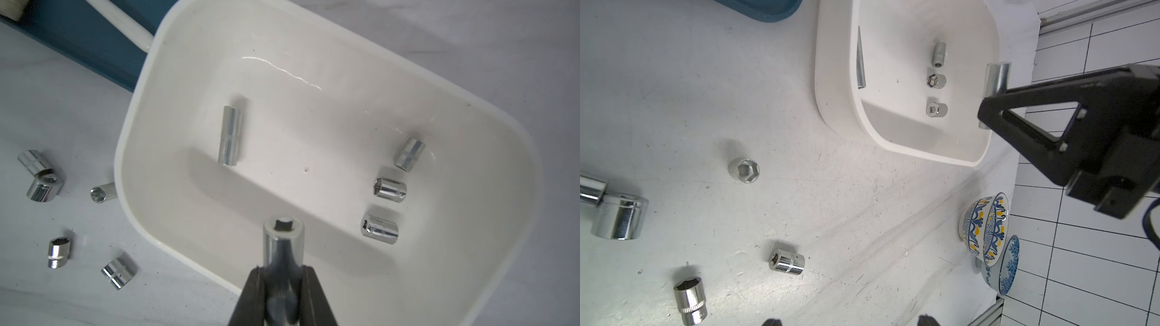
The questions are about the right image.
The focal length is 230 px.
(1) Should the end effector go left or right so it's aligned with the loose sockets at pixel x=786, y=260?
Solution: left
(2) How far forward, along the gripper's axis, is the loose sockets at pixel x=786, y=260 from the tips of the jaws in cm? Digits only.
Solution: 8.7
